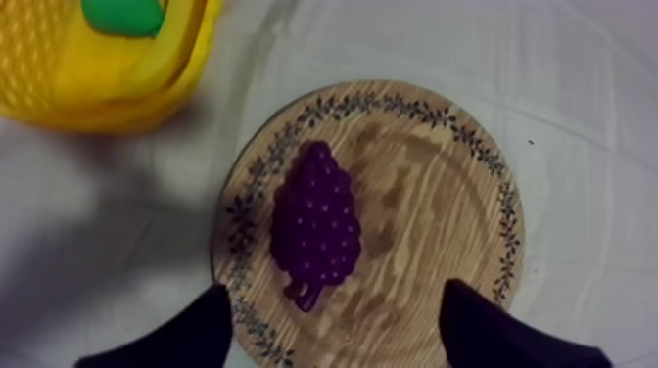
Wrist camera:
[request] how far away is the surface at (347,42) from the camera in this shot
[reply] Somewhere near 391 mm.
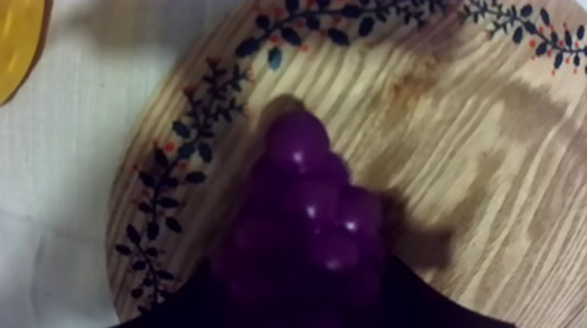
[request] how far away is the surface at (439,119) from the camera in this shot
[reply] Somewhere near 126 mm.
